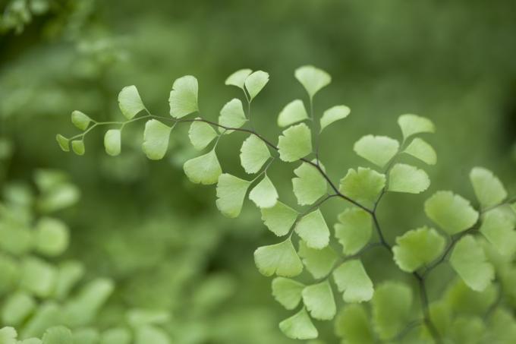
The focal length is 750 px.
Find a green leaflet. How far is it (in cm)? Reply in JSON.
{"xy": [451, 212], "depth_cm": 17.0}
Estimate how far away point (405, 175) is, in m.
0.17
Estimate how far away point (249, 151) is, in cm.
16.2
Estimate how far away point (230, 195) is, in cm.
16.2
